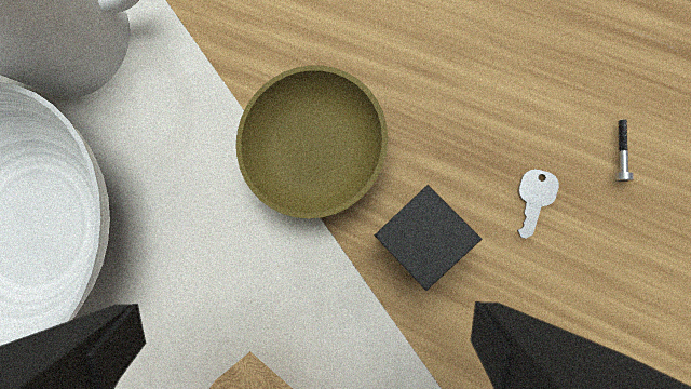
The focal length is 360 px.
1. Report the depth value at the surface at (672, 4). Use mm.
Estimated at 193 millimetres.
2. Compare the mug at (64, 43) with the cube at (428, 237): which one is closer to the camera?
The cube is nearer the lens.
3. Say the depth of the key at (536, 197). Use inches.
7.5 inches or so.
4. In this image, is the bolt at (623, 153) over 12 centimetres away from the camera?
Yes
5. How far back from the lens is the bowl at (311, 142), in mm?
I'd estimate 209 millimetres.
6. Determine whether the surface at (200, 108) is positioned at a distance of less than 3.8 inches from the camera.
No
